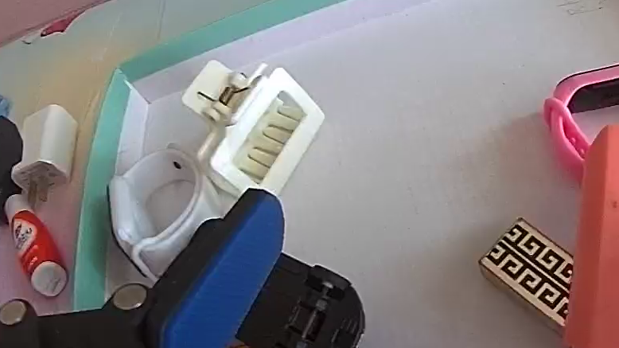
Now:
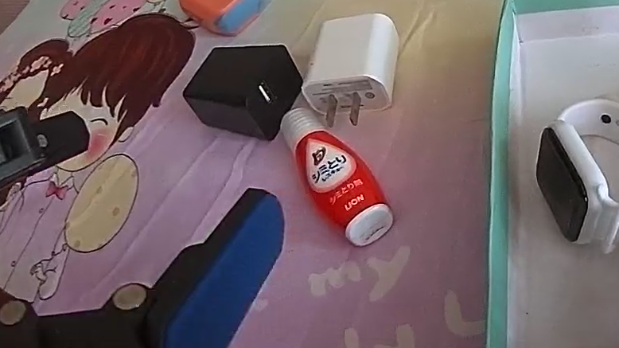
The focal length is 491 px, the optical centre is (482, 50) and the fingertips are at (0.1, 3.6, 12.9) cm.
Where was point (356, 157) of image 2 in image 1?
[41, 227]
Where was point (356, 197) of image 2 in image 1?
[32, 259]
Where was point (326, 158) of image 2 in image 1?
[21, 231]
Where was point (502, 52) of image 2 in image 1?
[105, 123]
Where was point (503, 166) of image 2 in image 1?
[98, 221]
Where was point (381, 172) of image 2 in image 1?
[59, 236]
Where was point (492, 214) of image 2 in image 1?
[78, 264]
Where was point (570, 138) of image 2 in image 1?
[115, 193]
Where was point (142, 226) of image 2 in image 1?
out of view
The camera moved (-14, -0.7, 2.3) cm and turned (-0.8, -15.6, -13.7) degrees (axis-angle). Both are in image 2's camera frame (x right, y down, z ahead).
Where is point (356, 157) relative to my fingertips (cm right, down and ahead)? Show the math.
Match in image 1: (41, 227)
Lens distortion: too large to triangulate
Depth by eye ≈ 19.9 cm
Right of the camera ≈ -5.3 cm
Down from the camera ≈ 4.5 cm
Offset = (right, down, depth) - fingertips = (-5.3, 4.5, 19.9) - (0.1, 3.6, 12.9) = (-5.4, 0.9, 7.0) cm
Between the fingers? no
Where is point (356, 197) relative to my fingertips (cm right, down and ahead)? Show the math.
Match in image 1: (32, 259)
Lens distortion: too large to triangulate
Depth by eye ≈ 17.7 cm
Right of the camera ≈ -4.8 cm
Down from the camera ≈ 5.6 cm
Offset = (right, down, depth) - fingertips = (-4.8, 5.6, 17.7) - (0.1, 3.6, 12.9) = (-4.9, 2.0, 4.8) cm
Between the fingers? no
